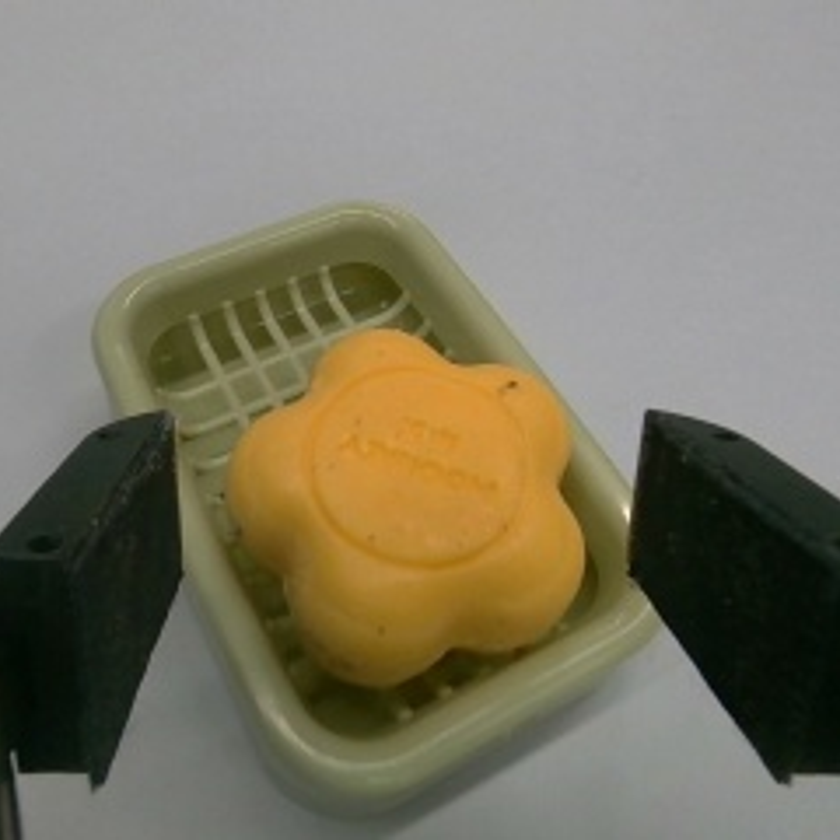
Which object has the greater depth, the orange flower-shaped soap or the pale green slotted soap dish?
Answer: the pale green slotted soap dish
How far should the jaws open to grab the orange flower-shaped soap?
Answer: 2.5 inches
